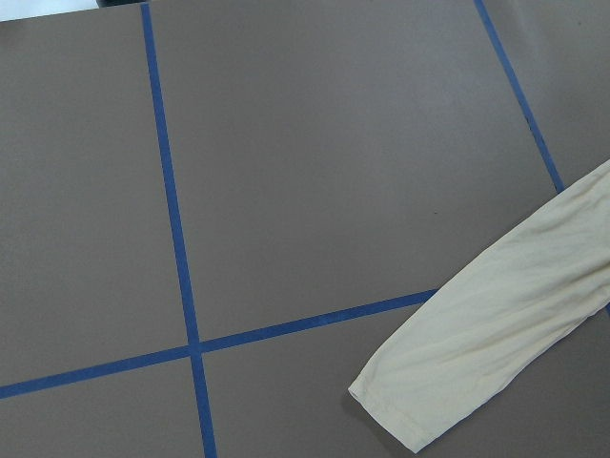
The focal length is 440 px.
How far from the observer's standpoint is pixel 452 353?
1.348 feet

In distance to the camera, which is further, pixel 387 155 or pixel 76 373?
pixel 387 155

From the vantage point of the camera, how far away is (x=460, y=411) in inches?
15.53

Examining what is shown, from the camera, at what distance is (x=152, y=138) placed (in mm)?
461

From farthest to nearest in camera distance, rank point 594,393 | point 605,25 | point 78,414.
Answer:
point 605,25, point 594,393, point 78,414

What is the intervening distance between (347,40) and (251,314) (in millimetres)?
332

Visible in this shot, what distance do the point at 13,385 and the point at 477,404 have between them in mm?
408

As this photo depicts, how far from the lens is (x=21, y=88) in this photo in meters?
0.469

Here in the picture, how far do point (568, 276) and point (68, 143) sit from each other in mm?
522

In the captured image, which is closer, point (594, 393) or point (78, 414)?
point (78, 414)

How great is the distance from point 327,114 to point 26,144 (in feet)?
1.025

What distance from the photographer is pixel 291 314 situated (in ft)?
1.360

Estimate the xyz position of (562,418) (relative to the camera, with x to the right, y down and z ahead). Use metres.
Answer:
(0.234, 0.170, 0.401)

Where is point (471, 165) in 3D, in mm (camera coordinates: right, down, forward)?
(178, -71, 475)

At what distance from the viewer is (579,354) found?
0.420m

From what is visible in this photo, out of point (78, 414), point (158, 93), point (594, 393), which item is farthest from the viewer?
point (158, 93)

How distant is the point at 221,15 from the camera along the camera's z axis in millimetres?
515

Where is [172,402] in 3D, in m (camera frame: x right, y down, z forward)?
(-0.116, 0.148, 0.385)

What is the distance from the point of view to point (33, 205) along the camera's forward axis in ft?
1.412

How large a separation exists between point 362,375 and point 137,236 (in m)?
0.248

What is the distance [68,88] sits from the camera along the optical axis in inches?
18.61

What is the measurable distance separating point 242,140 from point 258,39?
13.2 cm
